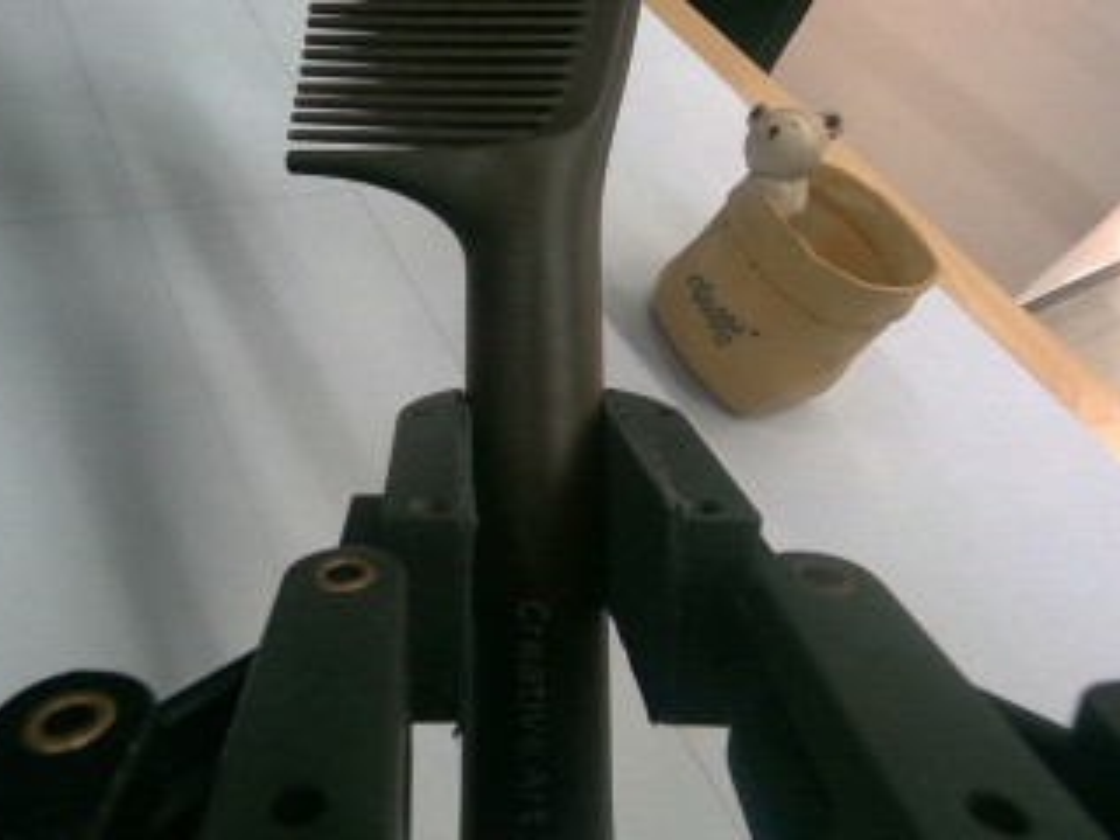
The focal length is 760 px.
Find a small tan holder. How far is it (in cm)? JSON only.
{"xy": [782, 288], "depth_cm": 27.1}
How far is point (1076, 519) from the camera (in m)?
0.332
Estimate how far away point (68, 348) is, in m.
0.249
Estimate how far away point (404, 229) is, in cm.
33.2
